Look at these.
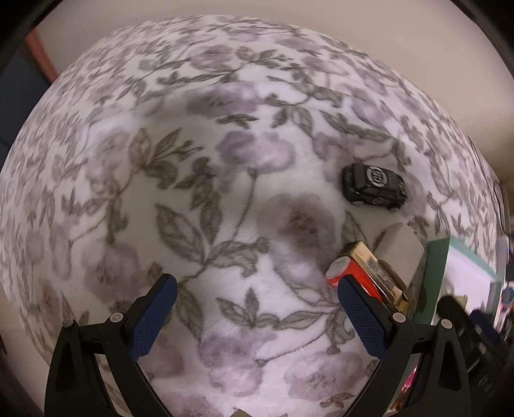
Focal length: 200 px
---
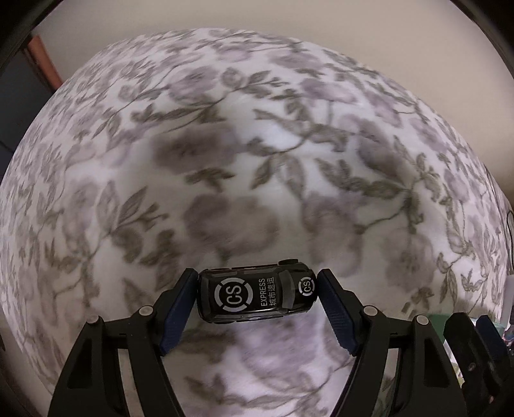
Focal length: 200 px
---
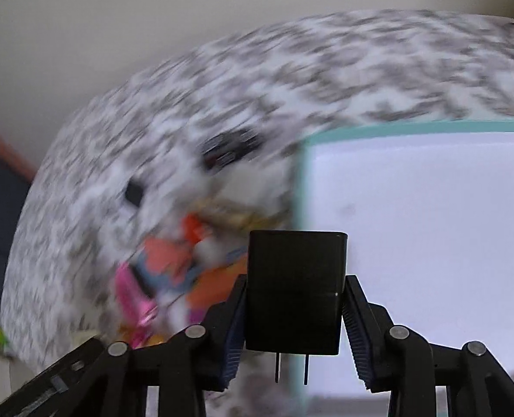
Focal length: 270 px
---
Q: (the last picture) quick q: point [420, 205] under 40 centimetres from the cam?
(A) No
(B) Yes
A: B
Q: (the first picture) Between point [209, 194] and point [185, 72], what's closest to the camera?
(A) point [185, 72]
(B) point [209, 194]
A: B
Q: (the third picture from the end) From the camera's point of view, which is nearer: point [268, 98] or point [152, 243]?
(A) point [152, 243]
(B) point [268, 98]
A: A
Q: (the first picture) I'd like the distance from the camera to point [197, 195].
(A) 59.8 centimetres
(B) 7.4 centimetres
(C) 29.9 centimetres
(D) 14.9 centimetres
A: D
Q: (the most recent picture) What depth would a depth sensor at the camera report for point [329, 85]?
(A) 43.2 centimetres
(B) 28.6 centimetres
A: B
